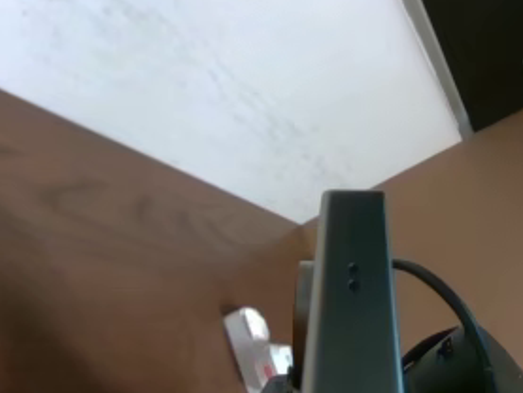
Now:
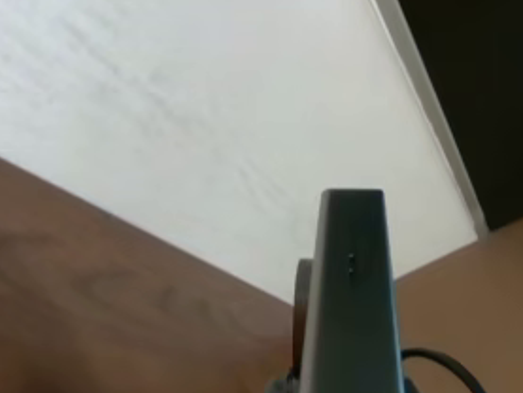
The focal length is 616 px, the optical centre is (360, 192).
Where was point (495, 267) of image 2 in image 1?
[478, 168]
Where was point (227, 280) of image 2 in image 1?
[206, 190]
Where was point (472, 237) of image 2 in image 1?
[456, 138]
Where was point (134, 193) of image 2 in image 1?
[98, 100]
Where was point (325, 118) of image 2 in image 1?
[297, 11]
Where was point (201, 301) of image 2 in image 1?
[179, 211]
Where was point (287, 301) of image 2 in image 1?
[270, 209]
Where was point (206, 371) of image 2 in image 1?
[189, 280]
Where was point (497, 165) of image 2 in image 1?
[481, 61]
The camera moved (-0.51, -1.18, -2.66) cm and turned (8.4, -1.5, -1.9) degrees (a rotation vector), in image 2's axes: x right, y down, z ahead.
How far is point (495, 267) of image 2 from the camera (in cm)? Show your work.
Match in image 1: (478, 168)
Lens distortion: small
Without the rotation = (478, 168) rotated by (-8.4, 1.5, 1.9) degrees = (495, 263)
Shift in y = 263 − 267 = -4 px, too small to triangulate
Depth by eye ≈ 115.6 cm
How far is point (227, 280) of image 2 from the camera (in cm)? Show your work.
Match in image 1: (206, 190)
Lens distortion: small
Without the rotation = (206, 190) rotated by (-8.4, 1.5, 1.9) degrees = (220, 276)
Shift in x = 220 − 227 = -7 px, too small to triangulate
Depth by eye ≈ 91.1 cm
